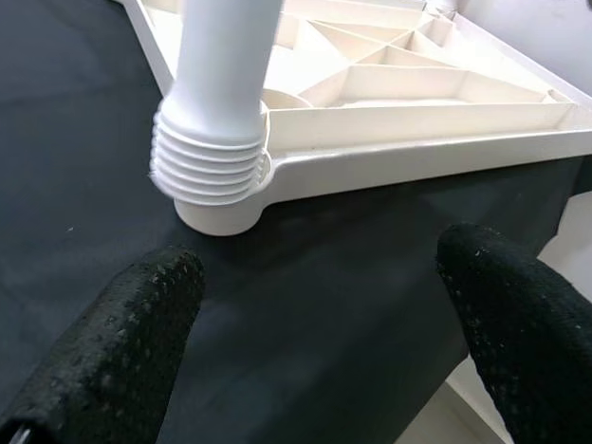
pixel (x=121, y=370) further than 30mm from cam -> yes
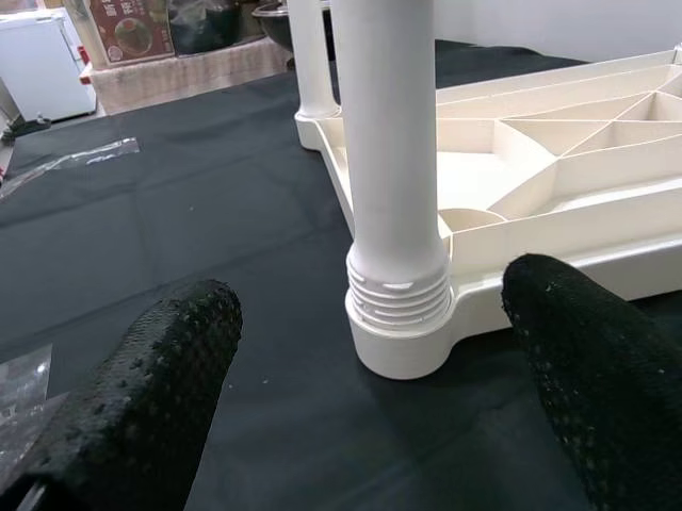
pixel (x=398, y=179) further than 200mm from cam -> no
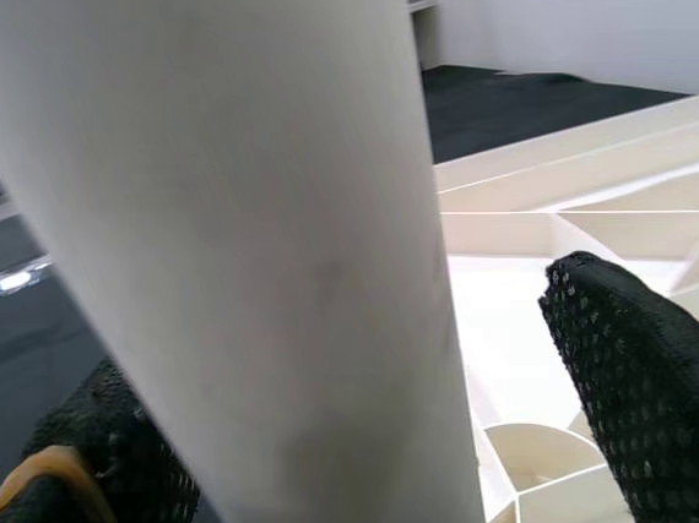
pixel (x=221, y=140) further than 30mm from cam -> yes
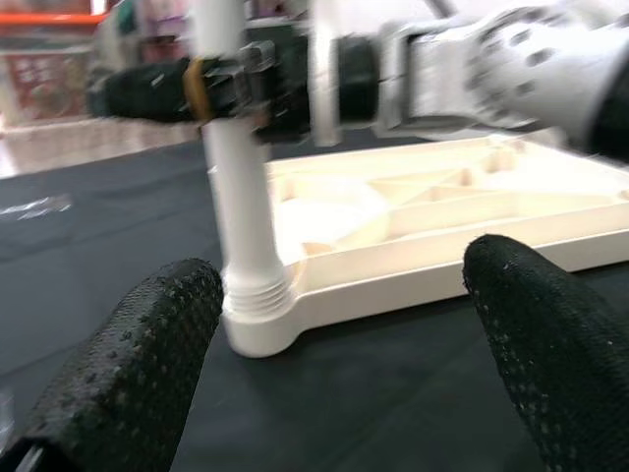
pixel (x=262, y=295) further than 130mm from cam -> yes
